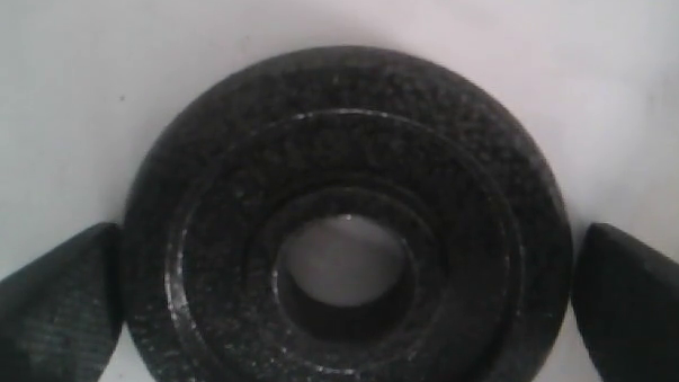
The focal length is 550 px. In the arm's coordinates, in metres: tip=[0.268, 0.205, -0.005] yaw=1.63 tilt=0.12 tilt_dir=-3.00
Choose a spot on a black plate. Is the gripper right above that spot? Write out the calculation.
Black plate: at (350, 162)
Going straight down, the gripper lands at: (356, 263)
Error right in the image ≈ -0.001 m
Error up in the image ≈ 0.027 m
Image right, in the arm's axes = (cos(yaw), sin(yaw)) = (cos(1.63), sin(1.63)) = (-0.059, 0.998)
Image up, in the arm's axes = (-sin(yaw), cos(yaw)) = (-0.998, -0.059)
Move = error right * image right + error up * image up = -0.001 * (-0.059, 0.998) + 0.027 * (-0.998, -0.059) = (-0.027, -0.003) m
Goal = tip + move = (0.268, 0.205) + (-0.027, -0.003) = (0.241, 0.202) m
Length of the move = sqrt((-0.027)^2 + (-0.003)^2) = 0.027 m
Lined up (within 0.02 m)? 0.027 >= 0.02, so no
